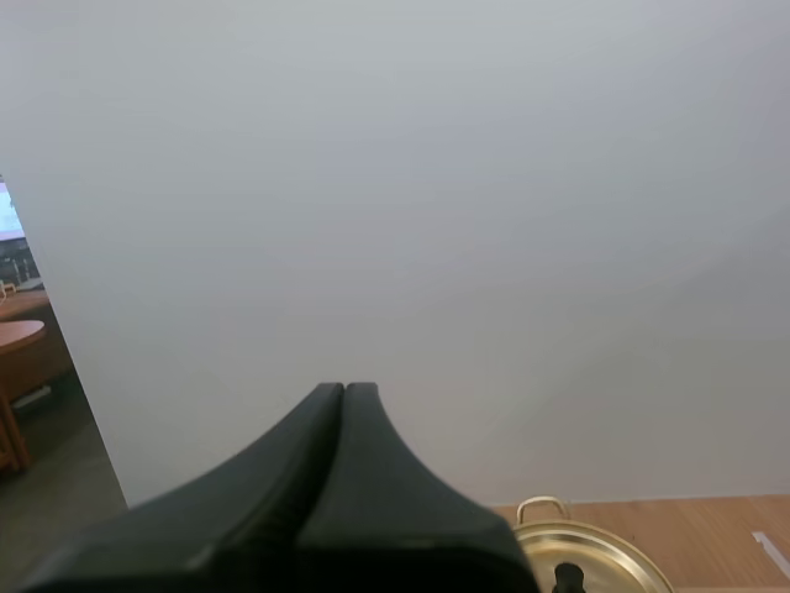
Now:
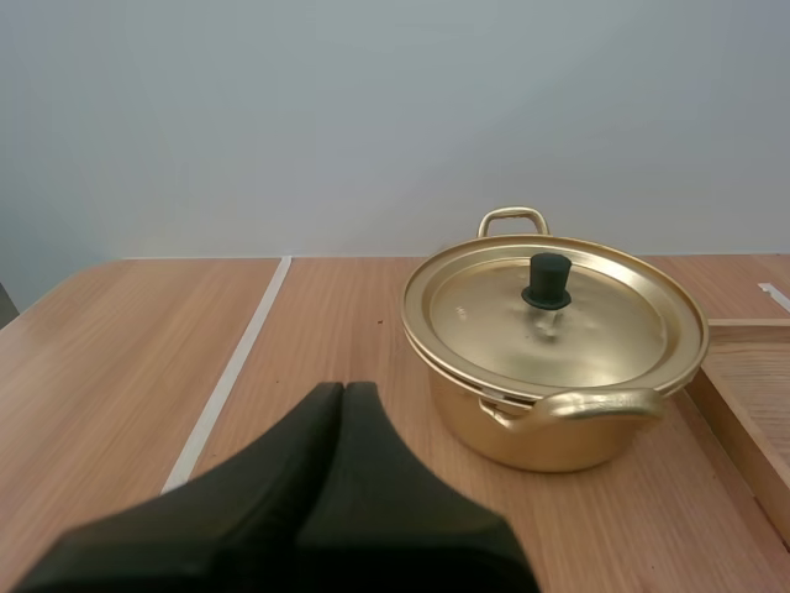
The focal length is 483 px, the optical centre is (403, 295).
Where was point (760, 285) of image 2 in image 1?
[754, 535]
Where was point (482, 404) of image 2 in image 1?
out of view
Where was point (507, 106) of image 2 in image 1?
[528, 403]
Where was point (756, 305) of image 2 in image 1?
[750, 558]
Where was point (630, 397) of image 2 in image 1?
out of view
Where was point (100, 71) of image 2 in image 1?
[238, 392]
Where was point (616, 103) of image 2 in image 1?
[609, 396]
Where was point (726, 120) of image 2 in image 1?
[695, 403]
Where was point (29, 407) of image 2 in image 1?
out of view
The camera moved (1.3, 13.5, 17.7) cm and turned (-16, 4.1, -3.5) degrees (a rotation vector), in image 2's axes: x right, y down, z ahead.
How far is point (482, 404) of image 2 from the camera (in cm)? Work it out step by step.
Same point in image 1: out of view, so can't triangulate
Estimated depth ≈ 23.8 cm
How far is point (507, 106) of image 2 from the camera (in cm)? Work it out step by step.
Same point in image 1: (528, 403)
Lens distortion: small
With the camera's turn undone = (528, 403) rotated by (16, -4.1, 3.5) degrees = (487, 272)
Shift in y = 272 - 106 = 166 px
Pixels from centre = 272 - 295 = -23 px
Depth = (focal length × move down - pixels from centre × move ahead) / shift = (483 × 13.5 - (-23) × 17.7) / 166 = (6520.5 - (-407.1)) / 166 = 6927.6 / 166 = 41.7 cm
